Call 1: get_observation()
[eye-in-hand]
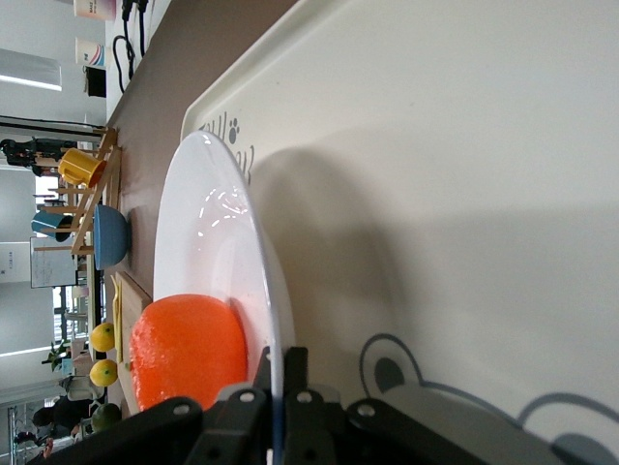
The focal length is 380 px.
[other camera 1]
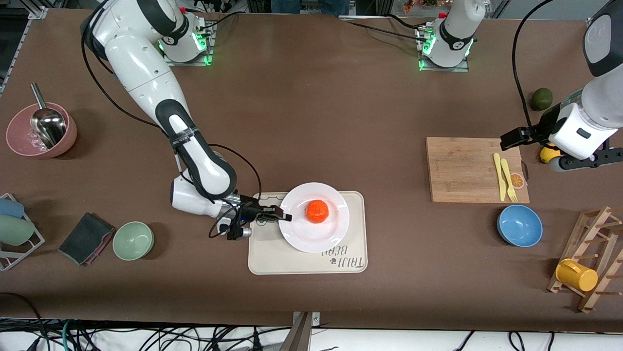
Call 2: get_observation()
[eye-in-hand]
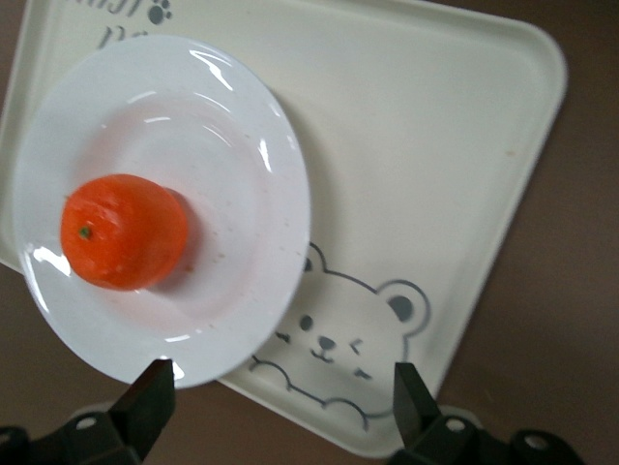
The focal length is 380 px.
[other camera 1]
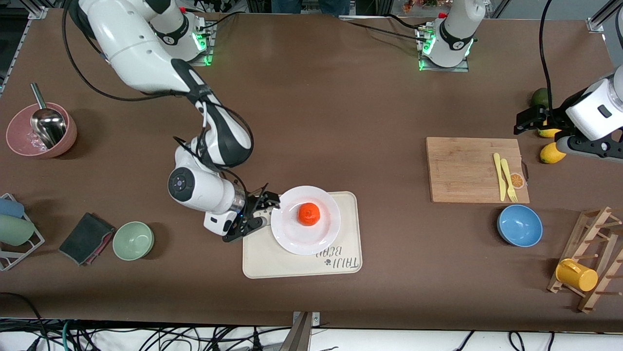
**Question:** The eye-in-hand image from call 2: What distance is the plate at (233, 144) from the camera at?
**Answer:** Roughly 0.246 meters.

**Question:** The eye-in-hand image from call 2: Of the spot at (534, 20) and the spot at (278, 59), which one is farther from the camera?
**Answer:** It's the spot at (278, 59).

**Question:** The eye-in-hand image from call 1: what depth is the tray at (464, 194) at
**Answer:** Somewhere near 0.121 meters.

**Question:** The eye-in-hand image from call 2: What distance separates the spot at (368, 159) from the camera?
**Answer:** The depth is 0.234 meters.

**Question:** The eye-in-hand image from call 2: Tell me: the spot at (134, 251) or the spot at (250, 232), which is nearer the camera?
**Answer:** The spot at (134, 251) is the nearer one.

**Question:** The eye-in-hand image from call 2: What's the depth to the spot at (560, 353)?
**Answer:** It's about 0.208 meters away.

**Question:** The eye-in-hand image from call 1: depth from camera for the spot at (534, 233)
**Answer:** About 0.103 meters from the camera.

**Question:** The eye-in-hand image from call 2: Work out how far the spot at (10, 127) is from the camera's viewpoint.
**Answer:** 0.319 meters from the camera.

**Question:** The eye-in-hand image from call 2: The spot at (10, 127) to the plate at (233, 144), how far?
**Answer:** I get 0.223 meters.

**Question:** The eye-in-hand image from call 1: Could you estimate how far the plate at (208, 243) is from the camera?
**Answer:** I'd say 0.268 meters.

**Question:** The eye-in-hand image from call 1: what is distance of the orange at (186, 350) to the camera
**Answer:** Somewhere near 0.202 meters.

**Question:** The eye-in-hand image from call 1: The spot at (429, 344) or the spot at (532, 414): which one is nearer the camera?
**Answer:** The spot at (532, 414), I think.

